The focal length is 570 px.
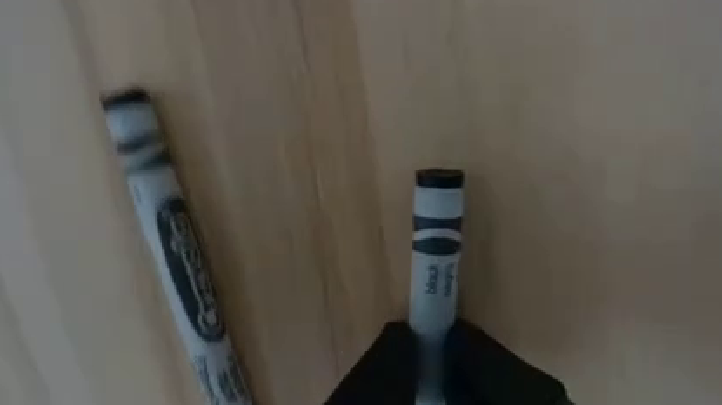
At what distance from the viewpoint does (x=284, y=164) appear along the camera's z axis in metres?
0.100

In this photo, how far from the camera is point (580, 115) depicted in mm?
91

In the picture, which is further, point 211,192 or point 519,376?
point 211,192

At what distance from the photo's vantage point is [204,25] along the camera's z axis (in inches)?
3.87

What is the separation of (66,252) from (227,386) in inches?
1.60

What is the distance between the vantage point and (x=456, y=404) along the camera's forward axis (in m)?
0.090

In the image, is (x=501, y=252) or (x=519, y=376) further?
(x=501, y=252)

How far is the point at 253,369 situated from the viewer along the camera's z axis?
0.108 m

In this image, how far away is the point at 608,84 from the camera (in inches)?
3.53

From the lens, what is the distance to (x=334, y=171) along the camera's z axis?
99 mm

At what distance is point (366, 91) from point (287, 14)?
18 mm

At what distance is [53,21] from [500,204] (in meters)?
0.084

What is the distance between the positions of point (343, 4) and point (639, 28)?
47 millimetres

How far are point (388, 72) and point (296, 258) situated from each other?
0.120ft

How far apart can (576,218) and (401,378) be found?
0.137 feet

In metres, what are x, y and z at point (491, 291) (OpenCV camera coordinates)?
(0.023, 0.016, 0.099)

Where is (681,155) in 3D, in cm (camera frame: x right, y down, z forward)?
(5.2, -0.8, 9.0)

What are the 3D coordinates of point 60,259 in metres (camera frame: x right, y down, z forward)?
(-0.058, 0.011, 0.111)

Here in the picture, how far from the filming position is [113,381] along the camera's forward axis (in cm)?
11.4

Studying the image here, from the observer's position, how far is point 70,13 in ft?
0.334
